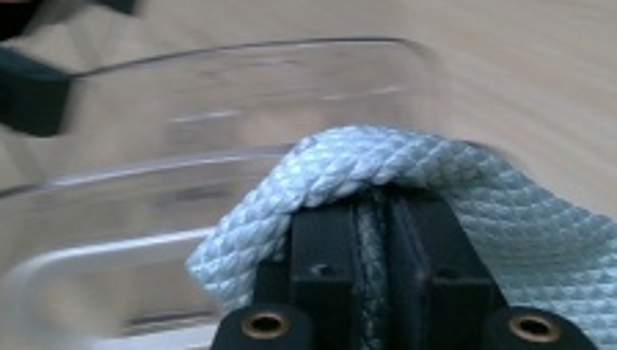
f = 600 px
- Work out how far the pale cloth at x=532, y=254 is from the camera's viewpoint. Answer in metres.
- Roughly 0.104 m from the viewpoint.
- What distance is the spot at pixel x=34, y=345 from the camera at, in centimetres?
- Estimated at 26.6 cm.
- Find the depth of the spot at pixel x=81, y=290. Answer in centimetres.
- Its depth is about 28.8 cm.
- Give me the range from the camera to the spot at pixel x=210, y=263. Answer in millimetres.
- Estimated at 94 mm.
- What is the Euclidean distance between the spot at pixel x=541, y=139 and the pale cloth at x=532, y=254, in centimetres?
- They're about 24.5 cm apart.
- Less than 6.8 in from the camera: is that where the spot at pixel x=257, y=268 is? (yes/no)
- yes
